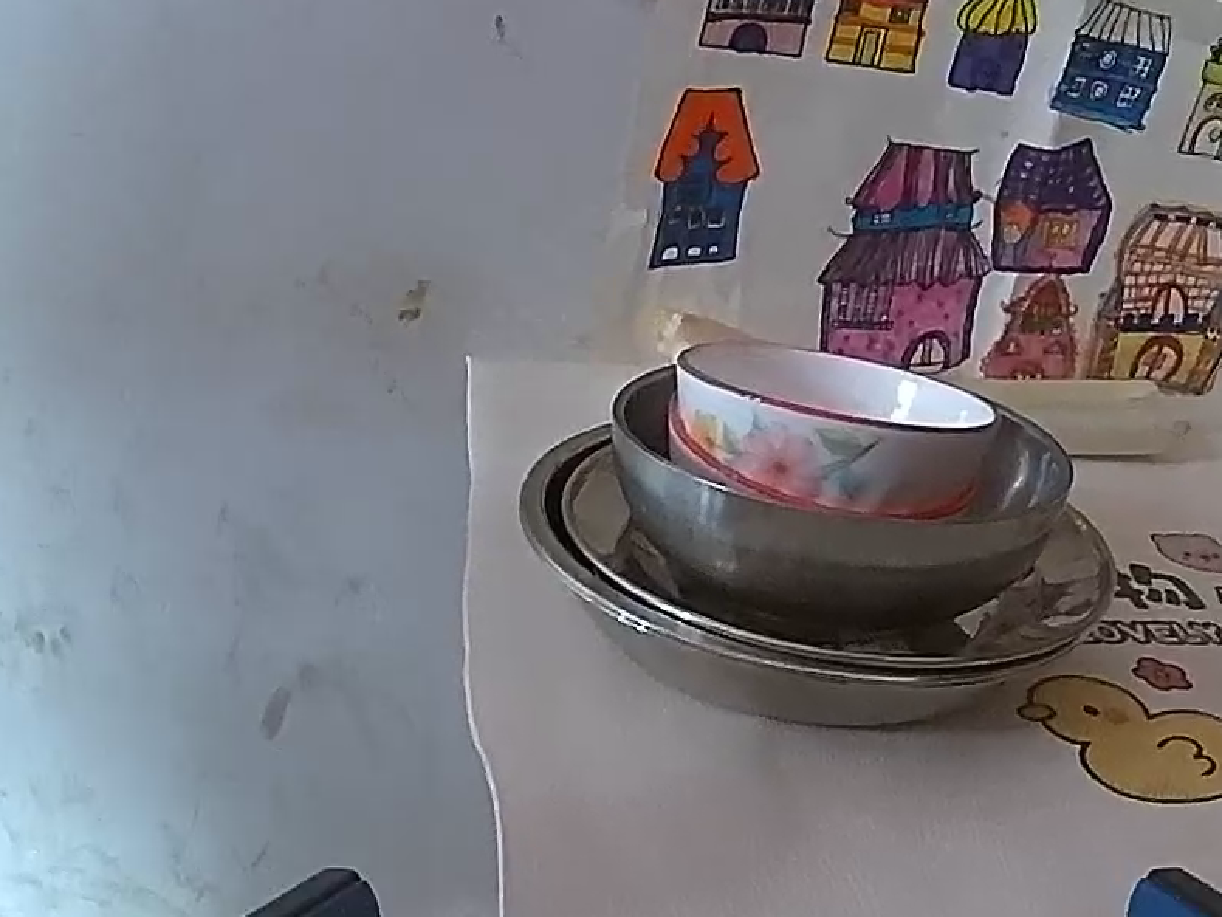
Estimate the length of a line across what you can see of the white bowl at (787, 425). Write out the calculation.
True span ≈ 7.9 cm
Edge pixels: (674, 403), (984, 463)
Span in pixels = sqrt((984 - 674)^2 + (463 - 403)^2) = 316 px
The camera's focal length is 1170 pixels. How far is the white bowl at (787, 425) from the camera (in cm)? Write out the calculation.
Distance = focal length * true span / span in pixels = 1170 * 7.9 / 316 = 29.2 cm
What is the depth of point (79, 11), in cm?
36.9
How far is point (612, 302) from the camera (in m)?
0.486
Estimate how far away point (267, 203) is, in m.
0.431
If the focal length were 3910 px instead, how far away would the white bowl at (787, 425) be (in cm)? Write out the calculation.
Distance = focal length * true span / span in pixels = 3910 * 7.9 / 316 = 97.8 cm
